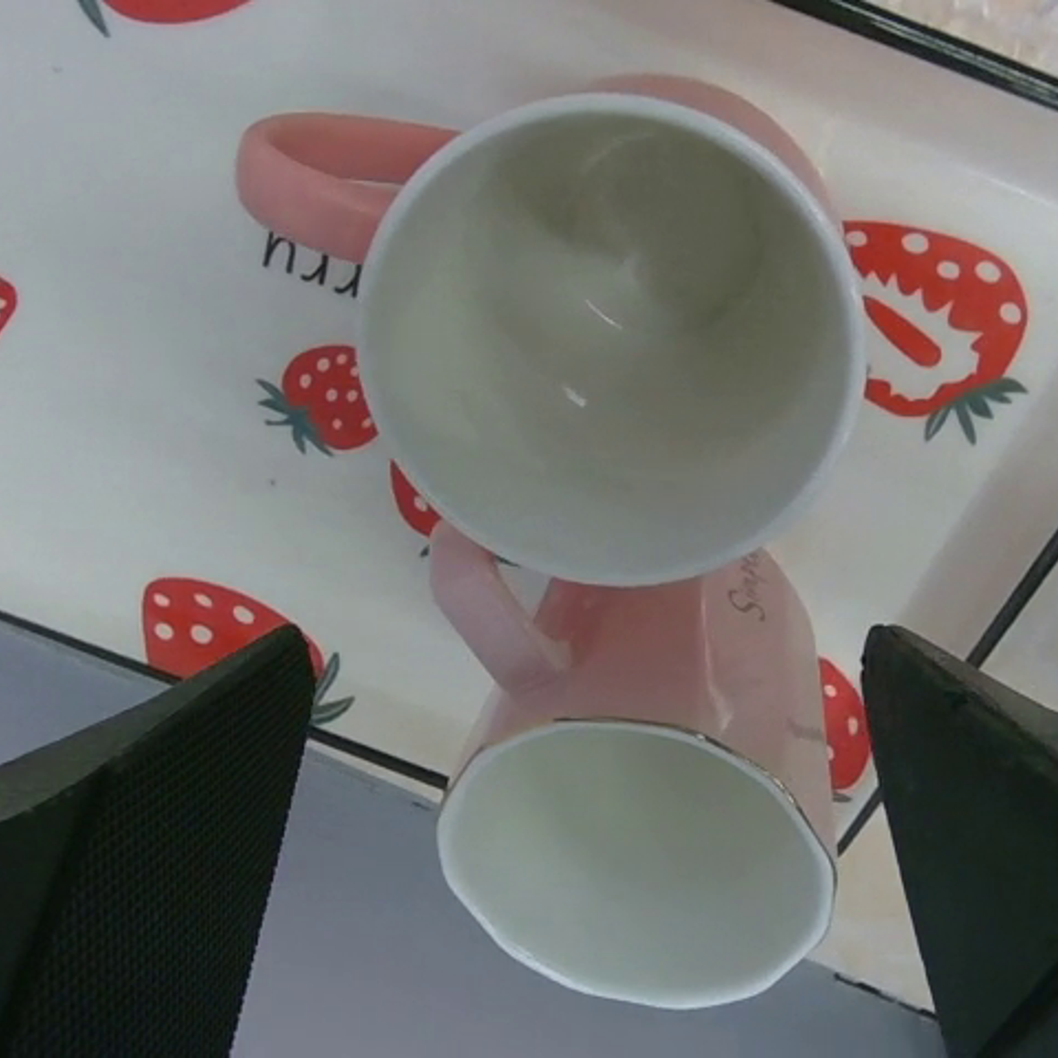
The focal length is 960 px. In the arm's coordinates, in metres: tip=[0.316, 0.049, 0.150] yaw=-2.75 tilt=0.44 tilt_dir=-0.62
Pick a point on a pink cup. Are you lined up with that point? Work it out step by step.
Pink cup: at (638, 860)
Spot straight below the gripper: (623, 566)
Offset right in the picture ≈ 0.003 m
Offset up in the picture ≈ -0.088 m
Picture right, in the arm's axes = (cos(yaw), sin(yaw)) = (cos(-2.75), sin(-2.75)) = (-0.924, -0.382)
Picture up, in the arm's axes = (-sin(yaw), cos(yaw)) = (0.382, -0.924)
Move = offset right × picture right + offset up × picture up = 0.003 × (-0.924, -0.382) + (-0.088) × (0.382, -0.924) = (-0.036, 0.080) m
Goal = tip + move = (0.316, 0.049) + (-0.036, 0.080) = (0.280, 0.129) m
Length of the move = √((-0.036)² + 0.080²) = 0.088 m
Lined up (within 0.02 m)? 0.088 ≥ 0.02, so no
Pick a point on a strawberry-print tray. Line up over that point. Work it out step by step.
Strawberry-print tray: at (126, 479)
Spot straight below the gripper: (623, 566)
Offset right in the picture ≈ -0.184 m
Offset up in the picture ≈ -0.045 m (measured parallel to the ground, though from here the point appears above the landing spot)
Picture right, in the arm's axes = (cos(yaw), sin(yaw)) = (cos(-2.75), sin(-2.75)) = (-0.924, -0.382)
Picture up, in the arm's axes = (-sin(yaw), cos(yaw)) = (0.382, -0.924)
Move = offset right × picture right + offset up × picture up = -0.184 × (-0.924, -0.382) + (-0.045) × (0.382, -0.924) = (0.153, 0.112) m
Goal = tip + move = (0.316, 0.049) + (0.153, 0.112) = (0.469, 0.161) m
Length of the move = √(0.153² + 0.112²) = 0.190 m
Lined up to begin with (within 0.02 m)? 0.190 ≥ 0.02, so no
